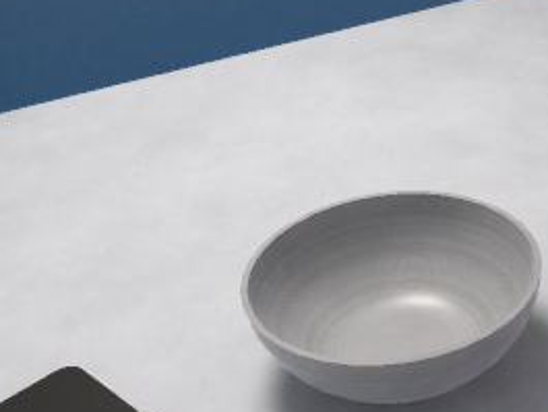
Q1. does the bowl at pixel (393, 292) sit closer to the lens than the point at (222, 75) does
A1. Yes.

Q2. Taking depth into account, what's the distance between the bowl at pixel (393, 292) and the point at (222, 75) (centimetres)?
A2. 31.5 centimeters.

Q3. The point at (513, 90) is how far from the camera (centimetres)?
A3. 69.0 centimeters.

Q4. Range to the point at (120, 336) (centimetres)?
A4. 52.8 centimeters.

Q5. Range to the point at (25, 398) (centimetres)?
A5. 48.6 centimeters.

Q6. Please determine how far apart the point at (513, 90) and the point at (25, 398) are. Use centimetres.
A6. 37.1 centimeters.

